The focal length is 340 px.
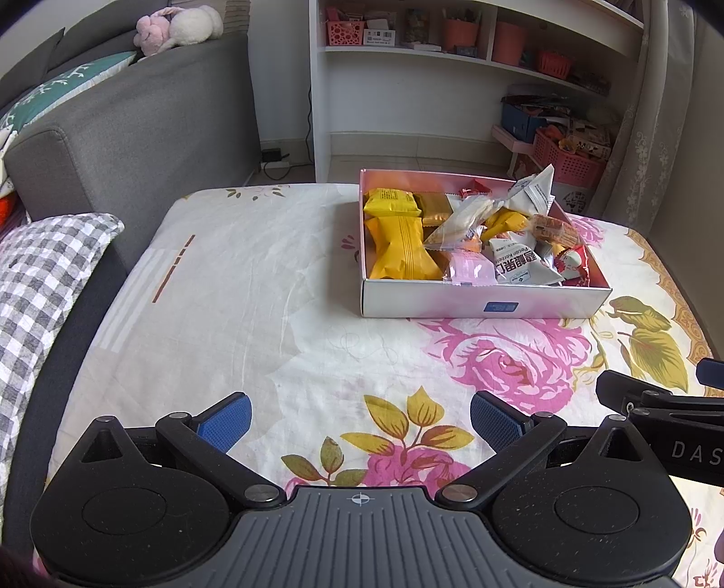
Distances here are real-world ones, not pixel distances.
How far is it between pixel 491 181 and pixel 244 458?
0.414 m

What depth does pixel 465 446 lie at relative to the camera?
9.04 inches

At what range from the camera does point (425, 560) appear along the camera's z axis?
4.3 centimetres

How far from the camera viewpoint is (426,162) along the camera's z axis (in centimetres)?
119.0

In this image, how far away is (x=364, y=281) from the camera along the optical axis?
0.877 ft

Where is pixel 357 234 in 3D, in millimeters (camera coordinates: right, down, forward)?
(-6, -91, 382)

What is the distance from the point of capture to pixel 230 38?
0.639 metres

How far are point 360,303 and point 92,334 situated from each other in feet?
1.092

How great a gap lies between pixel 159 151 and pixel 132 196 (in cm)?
11.5

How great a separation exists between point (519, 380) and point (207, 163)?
772mm

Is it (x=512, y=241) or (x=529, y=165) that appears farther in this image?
(x=529, y=165)

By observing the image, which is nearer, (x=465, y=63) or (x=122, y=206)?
(x=122, y=206)

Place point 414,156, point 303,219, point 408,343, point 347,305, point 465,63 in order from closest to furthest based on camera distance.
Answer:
point 408,343
point 347,305
point 303,219
point 465,63
point 414,156

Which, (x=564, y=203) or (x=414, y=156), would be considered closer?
(x=564, y=203)

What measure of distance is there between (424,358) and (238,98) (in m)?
0.935

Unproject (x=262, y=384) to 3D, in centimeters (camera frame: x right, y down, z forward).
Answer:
(-8.1, 5.8, 26.2)

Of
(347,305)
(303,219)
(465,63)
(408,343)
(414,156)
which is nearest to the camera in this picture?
(408,343)

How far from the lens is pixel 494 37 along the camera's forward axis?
2.297 feet

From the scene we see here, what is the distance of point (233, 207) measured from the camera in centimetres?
41.5

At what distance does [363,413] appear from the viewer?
0.249 metres

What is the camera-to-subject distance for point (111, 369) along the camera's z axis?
25.9 centimetres

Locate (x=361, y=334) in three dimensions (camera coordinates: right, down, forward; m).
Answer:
(-0.001, 0.018, 0.295)

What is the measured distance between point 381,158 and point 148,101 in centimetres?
93.6
